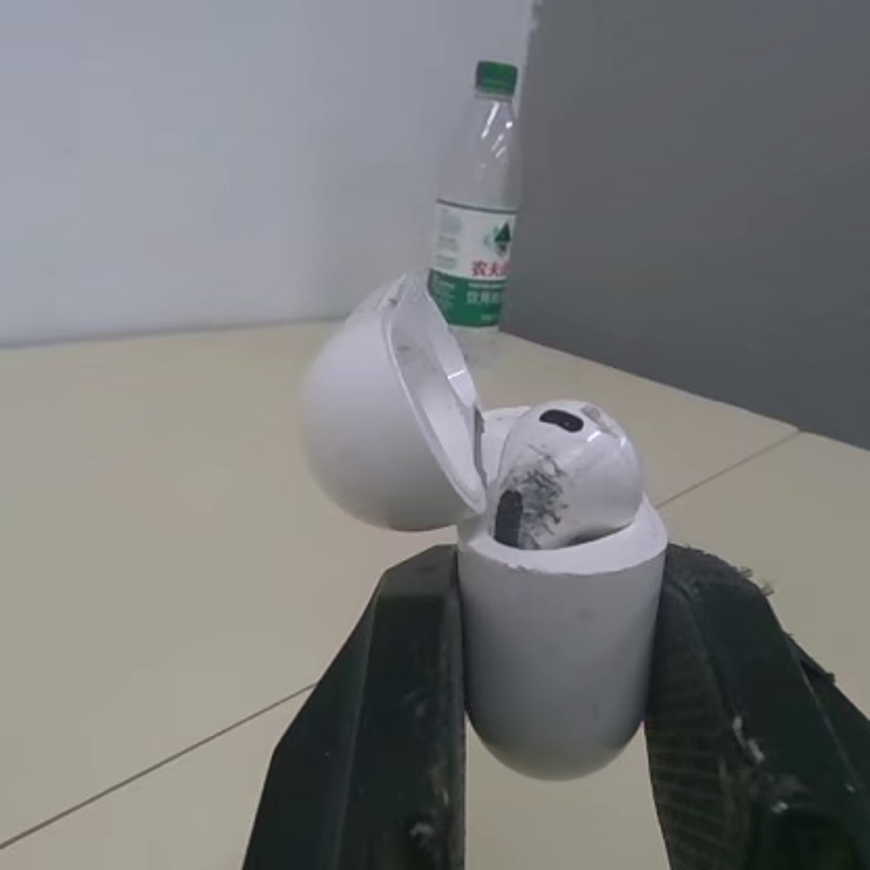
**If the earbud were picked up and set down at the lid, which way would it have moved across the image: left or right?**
Left

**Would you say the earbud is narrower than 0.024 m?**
Yes

